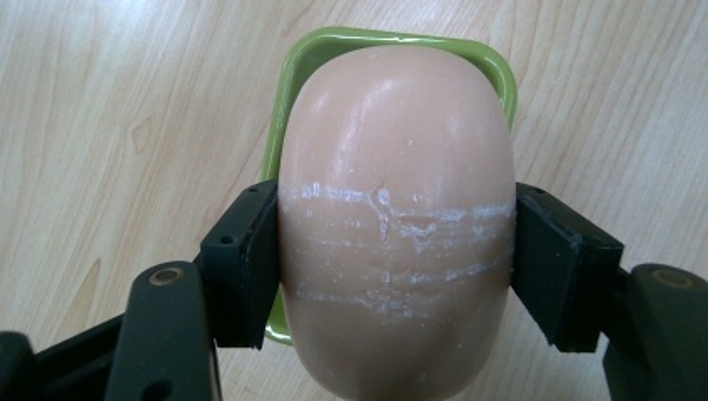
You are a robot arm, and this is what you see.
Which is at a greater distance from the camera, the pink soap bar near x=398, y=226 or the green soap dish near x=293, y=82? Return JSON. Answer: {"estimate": "green soap dish"}
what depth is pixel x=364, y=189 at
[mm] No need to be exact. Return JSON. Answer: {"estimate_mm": 68}
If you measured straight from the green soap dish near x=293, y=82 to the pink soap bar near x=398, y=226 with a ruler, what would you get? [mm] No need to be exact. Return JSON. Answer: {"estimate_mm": 102}
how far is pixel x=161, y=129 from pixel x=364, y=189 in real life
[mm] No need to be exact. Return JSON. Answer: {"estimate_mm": 174}
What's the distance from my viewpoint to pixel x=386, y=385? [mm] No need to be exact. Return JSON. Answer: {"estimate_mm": 76}
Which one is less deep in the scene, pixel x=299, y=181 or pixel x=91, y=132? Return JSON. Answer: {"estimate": "pixel x=299, y=181"}
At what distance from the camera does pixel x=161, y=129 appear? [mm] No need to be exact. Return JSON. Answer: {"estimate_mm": 199}
